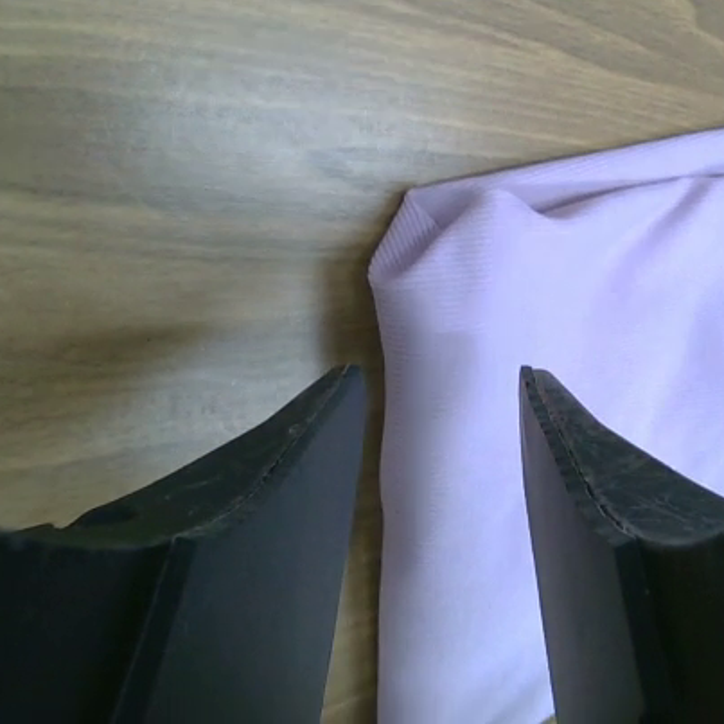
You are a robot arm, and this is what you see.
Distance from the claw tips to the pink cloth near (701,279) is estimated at 0.14 m.
